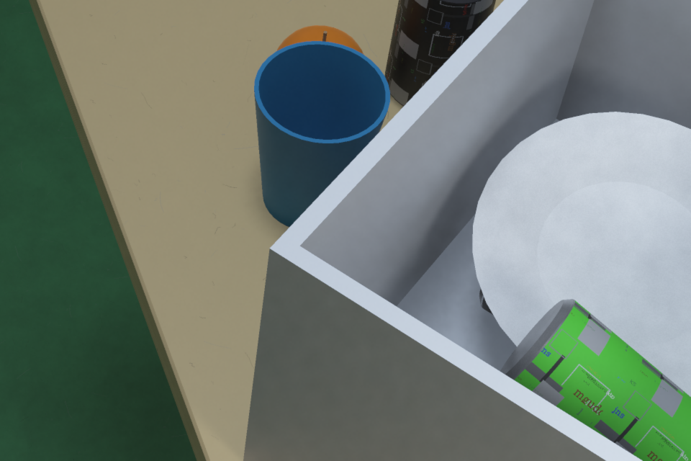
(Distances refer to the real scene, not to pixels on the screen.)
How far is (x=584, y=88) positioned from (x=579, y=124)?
0.123 metres

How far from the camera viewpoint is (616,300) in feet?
3.372

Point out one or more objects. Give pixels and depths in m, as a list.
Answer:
- cup (315, 109): 1.134 m

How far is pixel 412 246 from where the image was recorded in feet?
3.462

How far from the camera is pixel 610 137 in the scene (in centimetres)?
106.8

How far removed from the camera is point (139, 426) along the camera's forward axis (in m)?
2.106

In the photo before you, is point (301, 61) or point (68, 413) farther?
point (68, 413)

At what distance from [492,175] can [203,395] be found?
22.8 centimetres

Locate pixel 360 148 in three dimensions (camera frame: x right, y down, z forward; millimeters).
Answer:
(9, -52, 1064)

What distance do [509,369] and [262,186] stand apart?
0.273 meters

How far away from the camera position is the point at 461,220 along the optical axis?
3.719 ft

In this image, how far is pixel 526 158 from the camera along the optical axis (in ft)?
3.458

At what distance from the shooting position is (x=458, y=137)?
1.008 metres

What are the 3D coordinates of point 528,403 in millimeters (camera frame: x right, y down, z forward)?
(89, 84, 810)

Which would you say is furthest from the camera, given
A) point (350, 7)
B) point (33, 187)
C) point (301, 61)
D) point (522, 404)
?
point (33, 187)

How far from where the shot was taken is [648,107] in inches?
45.61

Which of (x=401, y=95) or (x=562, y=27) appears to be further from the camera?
(x=401, y=95)

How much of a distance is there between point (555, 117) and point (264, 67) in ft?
0.816
